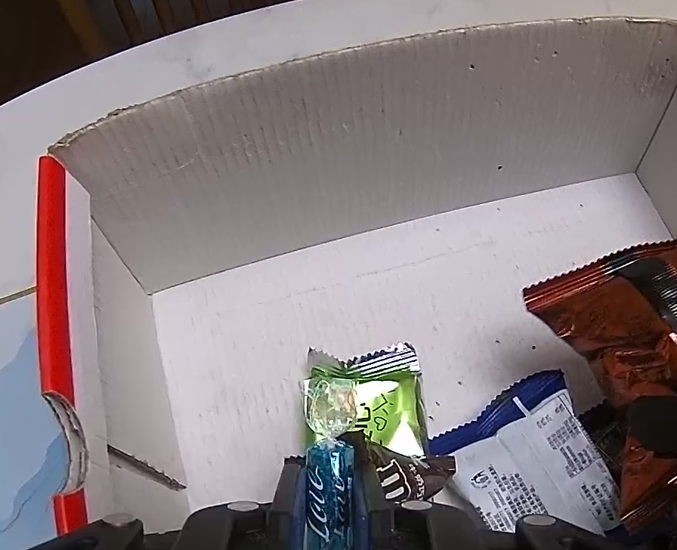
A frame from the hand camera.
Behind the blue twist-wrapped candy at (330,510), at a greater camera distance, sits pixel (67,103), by 22.8 cm.
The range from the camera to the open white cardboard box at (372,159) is 23.8 cm.
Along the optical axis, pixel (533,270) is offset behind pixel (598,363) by 7.3 cm.
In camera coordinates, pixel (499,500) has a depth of 19.6 cm.
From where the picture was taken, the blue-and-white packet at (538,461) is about 19.9 cm away.
